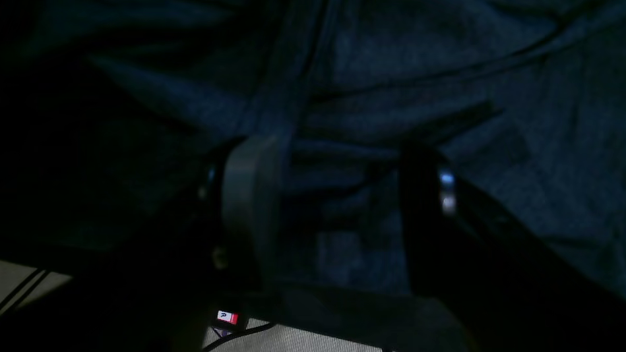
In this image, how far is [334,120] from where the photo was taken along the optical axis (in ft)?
0.479

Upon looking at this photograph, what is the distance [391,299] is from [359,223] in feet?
0.133

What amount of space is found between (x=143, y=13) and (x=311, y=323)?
147 millimetres

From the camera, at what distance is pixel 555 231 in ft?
0.486

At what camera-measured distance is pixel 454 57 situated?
0.454 feet

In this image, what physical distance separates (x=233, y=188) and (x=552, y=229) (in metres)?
0.139

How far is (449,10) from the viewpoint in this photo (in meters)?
0.135

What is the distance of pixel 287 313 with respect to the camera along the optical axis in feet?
0.548

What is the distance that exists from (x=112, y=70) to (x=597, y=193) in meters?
0.204

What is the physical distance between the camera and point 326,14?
0.446 feet

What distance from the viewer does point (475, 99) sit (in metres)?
0.142

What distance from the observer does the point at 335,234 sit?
0.153 m

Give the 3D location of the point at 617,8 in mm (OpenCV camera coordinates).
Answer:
(117, -64, 134)

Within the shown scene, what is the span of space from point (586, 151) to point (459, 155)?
0.180 ft

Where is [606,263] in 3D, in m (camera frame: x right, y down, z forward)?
(0.131, 0.039, 0.150)

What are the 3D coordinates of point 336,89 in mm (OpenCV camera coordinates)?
(10, -33, 143)

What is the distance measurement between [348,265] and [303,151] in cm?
5.3

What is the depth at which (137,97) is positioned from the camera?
0.147 m
